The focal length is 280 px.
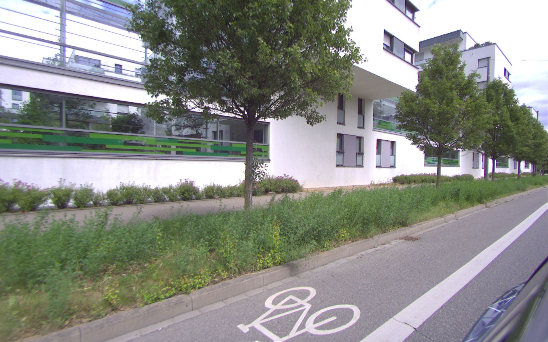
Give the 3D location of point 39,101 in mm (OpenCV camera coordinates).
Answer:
(-8016, -2221, 9851)

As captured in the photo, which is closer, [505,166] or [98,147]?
[98,147]

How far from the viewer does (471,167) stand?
40690 millimetres

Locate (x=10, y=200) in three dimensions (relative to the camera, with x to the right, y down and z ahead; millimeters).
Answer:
(-6939, 835, 7554)

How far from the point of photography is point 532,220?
8.41 m

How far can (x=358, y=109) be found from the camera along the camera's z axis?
22.6 m

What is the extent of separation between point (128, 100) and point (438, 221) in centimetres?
1122

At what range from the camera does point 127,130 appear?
43.9 ft

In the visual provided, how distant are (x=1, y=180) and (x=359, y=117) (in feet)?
65.7

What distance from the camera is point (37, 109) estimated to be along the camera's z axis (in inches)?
358

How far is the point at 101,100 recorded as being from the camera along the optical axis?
1032 centimetres

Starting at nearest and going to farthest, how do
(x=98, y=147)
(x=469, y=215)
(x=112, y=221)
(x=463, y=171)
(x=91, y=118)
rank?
(x=112, y=221), (x=469, y=215), (x=98, y=147), (x=91, y=118), (x=463, y=171)

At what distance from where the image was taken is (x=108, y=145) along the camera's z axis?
34.4ft

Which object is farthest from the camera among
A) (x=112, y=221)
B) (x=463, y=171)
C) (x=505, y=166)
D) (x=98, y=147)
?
(x=505, y=166)

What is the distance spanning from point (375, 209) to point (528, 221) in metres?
5.15

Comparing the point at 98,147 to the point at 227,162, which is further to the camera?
the point at 227,162

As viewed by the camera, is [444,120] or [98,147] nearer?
[98,147]

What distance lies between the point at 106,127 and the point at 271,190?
738 centimetres

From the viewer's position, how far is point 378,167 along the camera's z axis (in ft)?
76.4

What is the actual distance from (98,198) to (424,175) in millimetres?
26526

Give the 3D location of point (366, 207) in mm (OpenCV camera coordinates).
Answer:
(2025, 802, 5964)

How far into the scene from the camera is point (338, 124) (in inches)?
771

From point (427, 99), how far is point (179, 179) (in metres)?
11.4
